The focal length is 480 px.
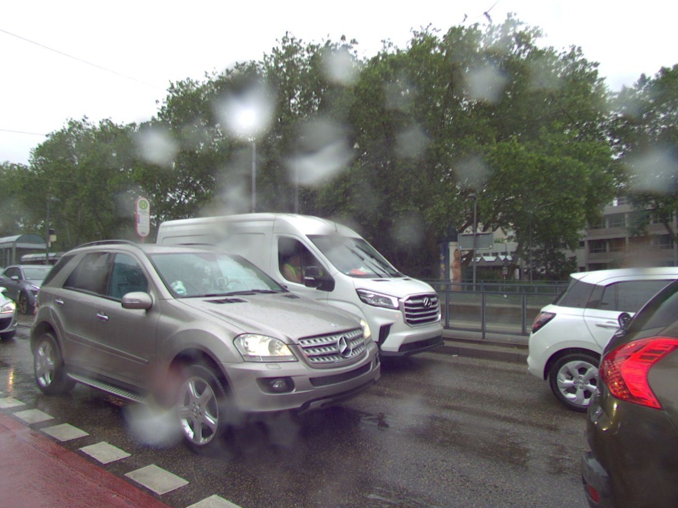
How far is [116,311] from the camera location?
4.37 m

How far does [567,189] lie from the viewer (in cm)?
3029

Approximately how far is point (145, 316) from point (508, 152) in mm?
29931

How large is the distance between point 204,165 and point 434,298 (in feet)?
148

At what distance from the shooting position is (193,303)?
4.07m

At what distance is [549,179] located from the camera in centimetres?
3188

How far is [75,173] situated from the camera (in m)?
54.1

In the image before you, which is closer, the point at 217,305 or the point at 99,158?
the point at 217,305

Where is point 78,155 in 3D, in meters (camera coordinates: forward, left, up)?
(57.98, 32.75, 12.07)

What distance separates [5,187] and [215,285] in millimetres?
83357

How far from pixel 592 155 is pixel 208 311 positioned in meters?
33.6

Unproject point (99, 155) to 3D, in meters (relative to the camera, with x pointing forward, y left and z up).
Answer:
(58.46, 30.30, 12.14)

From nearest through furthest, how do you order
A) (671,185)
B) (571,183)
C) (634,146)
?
(571,183) → (671,185) → (634,146)

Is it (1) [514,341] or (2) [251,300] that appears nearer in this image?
(2) [251,300]

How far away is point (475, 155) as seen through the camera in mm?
32999

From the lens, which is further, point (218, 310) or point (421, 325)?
point (421, 325)

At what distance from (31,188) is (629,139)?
65511mm

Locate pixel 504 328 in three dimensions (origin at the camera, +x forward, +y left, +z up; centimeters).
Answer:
(1029, -344, -152)

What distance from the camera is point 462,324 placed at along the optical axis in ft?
36.6

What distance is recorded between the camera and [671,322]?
2.16 meters

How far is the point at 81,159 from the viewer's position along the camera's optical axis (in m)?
54.2

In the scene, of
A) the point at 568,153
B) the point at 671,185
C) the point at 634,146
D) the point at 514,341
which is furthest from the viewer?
the point at 634,146

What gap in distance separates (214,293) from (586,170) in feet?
97.6
